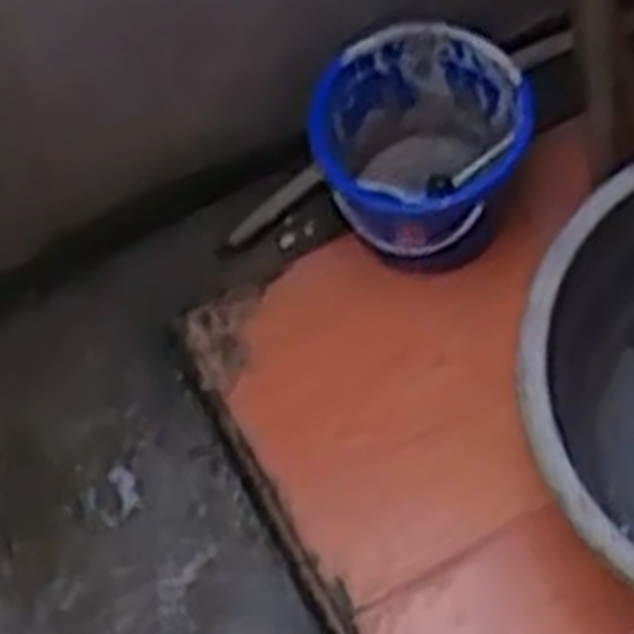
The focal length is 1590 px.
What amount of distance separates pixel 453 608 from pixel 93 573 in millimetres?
400

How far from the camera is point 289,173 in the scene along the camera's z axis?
1.922 m

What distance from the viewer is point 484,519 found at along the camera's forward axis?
1.715m

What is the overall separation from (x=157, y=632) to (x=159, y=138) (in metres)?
0.541

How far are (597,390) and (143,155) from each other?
0.568 meters

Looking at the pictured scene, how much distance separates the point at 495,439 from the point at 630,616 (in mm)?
246

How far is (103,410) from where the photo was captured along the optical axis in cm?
183.5

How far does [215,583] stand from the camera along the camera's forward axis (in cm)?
174.2

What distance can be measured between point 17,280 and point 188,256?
0.654 feet

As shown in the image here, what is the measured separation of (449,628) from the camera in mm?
1682

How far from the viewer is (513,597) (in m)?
1.683

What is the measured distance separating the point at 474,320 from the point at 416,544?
0.265m

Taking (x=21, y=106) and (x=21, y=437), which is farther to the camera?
(x=21, y=437)

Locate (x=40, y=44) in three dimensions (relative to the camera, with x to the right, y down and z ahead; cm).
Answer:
(-26.7, -26.4, 156.0)

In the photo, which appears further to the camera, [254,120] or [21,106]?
[254,120]

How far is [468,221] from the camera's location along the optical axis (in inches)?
66.54

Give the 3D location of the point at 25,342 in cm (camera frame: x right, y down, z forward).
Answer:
(-33.7, 3.0, 186.4)

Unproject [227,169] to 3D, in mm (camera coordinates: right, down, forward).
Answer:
(-106, -174, 1895)

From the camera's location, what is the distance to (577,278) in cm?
159.2

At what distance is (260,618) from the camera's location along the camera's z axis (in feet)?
5.638
